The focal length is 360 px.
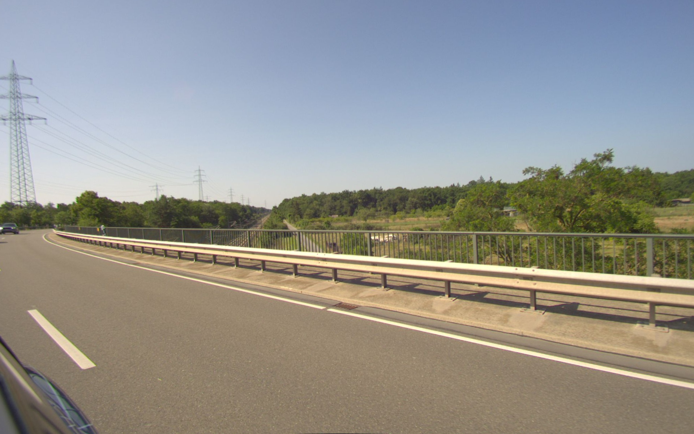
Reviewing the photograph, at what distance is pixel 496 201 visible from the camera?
16263 millimetres

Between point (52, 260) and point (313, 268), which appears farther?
point (52, 260)

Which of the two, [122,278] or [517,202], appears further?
[517,202]

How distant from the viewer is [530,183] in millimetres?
11834

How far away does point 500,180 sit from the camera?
14.8 metres

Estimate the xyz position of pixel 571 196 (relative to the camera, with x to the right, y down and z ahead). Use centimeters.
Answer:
(690, -57, 1084)

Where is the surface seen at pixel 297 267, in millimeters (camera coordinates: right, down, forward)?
(-1229, 1380, 9978)

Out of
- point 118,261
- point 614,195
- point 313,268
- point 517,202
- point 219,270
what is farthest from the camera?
point 118,261

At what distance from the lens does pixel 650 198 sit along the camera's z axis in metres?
10.2

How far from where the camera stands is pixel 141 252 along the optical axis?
52.6ft

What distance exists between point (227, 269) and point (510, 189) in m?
10.8

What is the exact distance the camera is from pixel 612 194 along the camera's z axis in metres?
11.1

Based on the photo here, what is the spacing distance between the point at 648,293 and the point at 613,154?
982 centimetres

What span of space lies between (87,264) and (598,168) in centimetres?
1764

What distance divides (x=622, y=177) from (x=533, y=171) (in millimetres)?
2393

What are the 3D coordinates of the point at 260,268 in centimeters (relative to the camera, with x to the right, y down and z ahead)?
(-231, 145, 1021)

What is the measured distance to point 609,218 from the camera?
1131 centimetres

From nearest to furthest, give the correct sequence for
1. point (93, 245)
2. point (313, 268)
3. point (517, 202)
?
point (313, 268)
point (517, 202)
point (93, 245)

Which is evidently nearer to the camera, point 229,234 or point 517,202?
point 229,234

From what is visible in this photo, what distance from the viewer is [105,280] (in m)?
9.55

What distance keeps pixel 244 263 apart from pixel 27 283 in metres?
5.45

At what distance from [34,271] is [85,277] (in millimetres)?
3243

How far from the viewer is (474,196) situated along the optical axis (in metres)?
15.4
